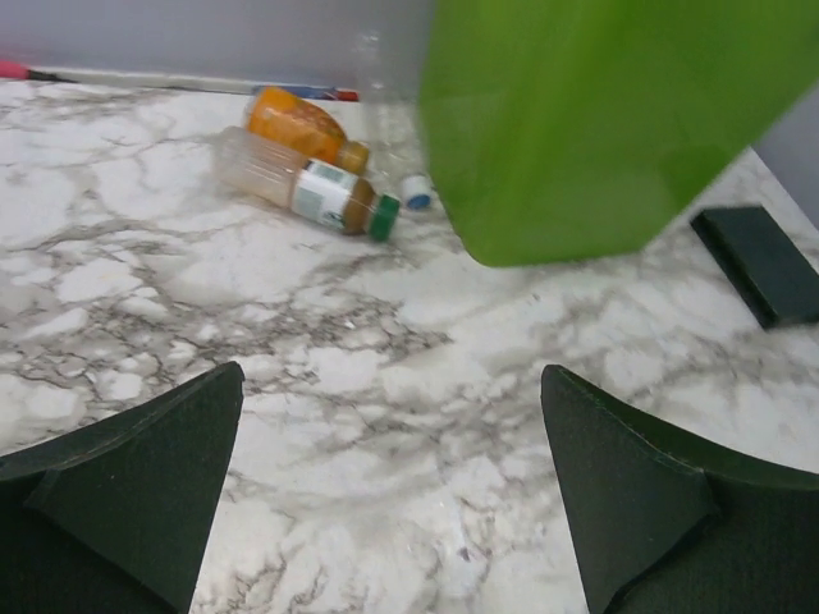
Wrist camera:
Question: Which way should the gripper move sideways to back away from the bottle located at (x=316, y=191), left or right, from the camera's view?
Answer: right

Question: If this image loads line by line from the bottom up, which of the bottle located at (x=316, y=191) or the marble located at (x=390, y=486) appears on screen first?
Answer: the marble

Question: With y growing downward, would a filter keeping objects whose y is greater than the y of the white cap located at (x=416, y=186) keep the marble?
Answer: yes

